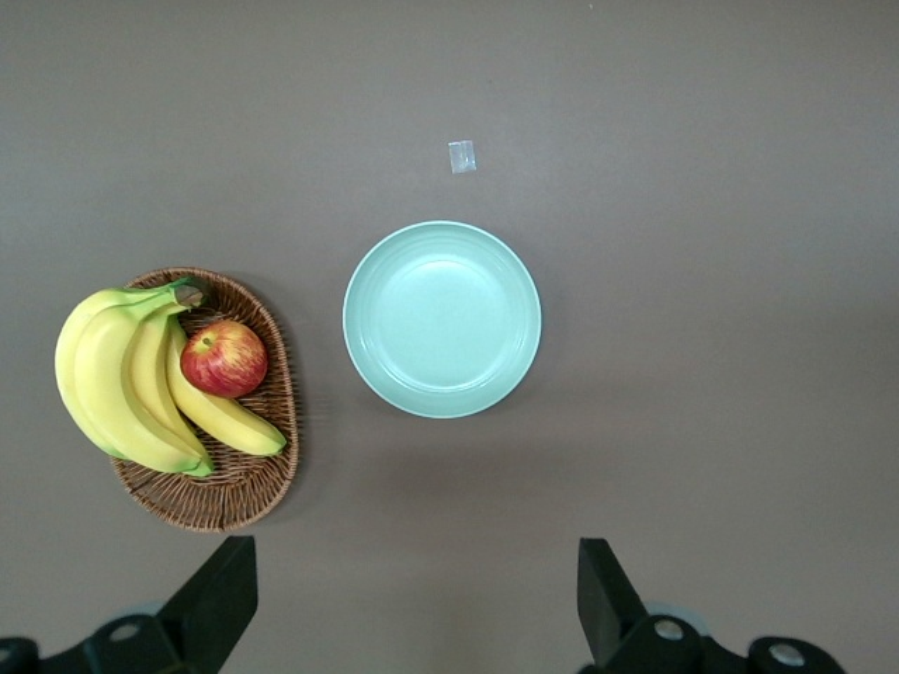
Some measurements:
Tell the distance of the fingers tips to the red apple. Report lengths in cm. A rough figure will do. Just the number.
42

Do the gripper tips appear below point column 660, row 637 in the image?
no

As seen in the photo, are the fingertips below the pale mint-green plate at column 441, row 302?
yes

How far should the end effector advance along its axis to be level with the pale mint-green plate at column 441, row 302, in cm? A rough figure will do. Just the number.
40

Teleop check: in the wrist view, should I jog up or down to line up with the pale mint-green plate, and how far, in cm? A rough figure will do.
up: 7

